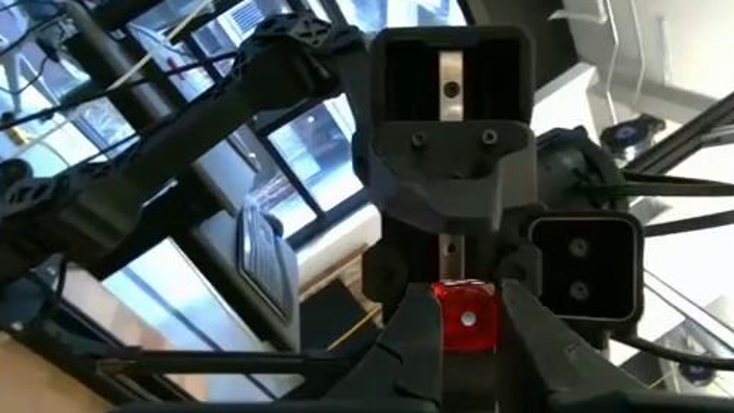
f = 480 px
Q1. Farther one, the surface at column 443, row 3 or the small red die seen at column 465, row 318?
A1. surface at column 443, row 3

Q2. Distance of the surface at column 675, row 43 from the lens, in feet? Just the number.
A2. 8.3

Q3. Distance of the surface at column 83, row 37 from the lens, in feet? Just the number.
A3. 2.8

Q4. From the camera's point of view, how much farther is the surface at column 297, row 176 than the surface at column 709, row 122, in feet? Just the number.
A4. 9.2

Q5. Depth of the surface at column 559, row 36 from the viewer, in feet? Just the number.
A5. 10.8

Q6. Depth reading at the surface at column 186, row 91, in feet? Just the number.
A6. 3.1

Q7. I'd like to know the distance between the surface at column 297, row 176 and the small red die seen at column 465, row 318. Measure in feet. Just the number.
A7. 11.1

